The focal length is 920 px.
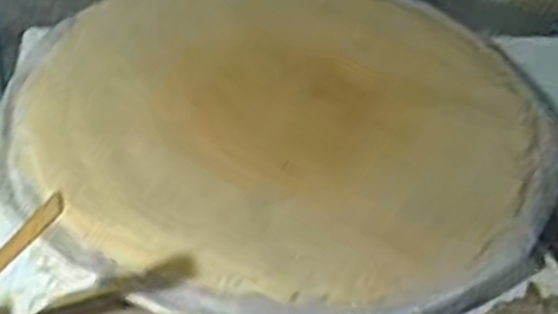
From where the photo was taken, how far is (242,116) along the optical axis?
109.4 centimetres

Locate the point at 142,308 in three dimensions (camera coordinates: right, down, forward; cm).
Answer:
(-14.0, 15.5, 94.4)

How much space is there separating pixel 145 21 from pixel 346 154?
0.35 meters

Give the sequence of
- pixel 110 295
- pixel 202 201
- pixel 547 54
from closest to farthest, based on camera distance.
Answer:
pixel 110 295
pixel 202 201
pixel 547 54

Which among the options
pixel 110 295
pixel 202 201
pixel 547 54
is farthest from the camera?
pixel 547 54

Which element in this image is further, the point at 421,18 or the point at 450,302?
the point at 421,18

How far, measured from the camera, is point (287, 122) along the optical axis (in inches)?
44.09

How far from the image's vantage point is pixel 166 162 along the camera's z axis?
1045mm

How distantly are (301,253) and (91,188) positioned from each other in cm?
24.9

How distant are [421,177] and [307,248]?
0.18 meters

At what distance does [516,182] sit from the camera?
3.798 feet

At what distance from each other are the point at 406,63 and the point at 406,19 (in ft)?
0.33

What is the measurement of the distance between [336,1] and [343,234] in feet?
1.29

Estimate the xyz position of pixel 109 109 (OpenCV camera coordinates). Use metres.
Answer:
(-0.209, -0.059, 1.123)

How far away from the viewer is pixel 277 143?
1.10 metres

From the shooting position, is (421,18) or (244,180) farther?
(421,18)

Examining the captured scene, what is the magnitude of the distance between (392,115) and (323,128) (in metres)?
0.10

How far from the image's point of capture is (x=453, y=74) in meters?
1.30

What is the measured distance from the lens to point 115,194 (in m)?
1.03

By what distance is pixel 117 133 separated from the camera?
1.08 meters

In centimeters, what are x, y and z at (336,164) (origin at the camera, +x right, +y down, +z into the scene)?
(6.8, 0.9, 111.9)

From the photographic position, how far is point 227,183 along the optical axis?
3.445 ft
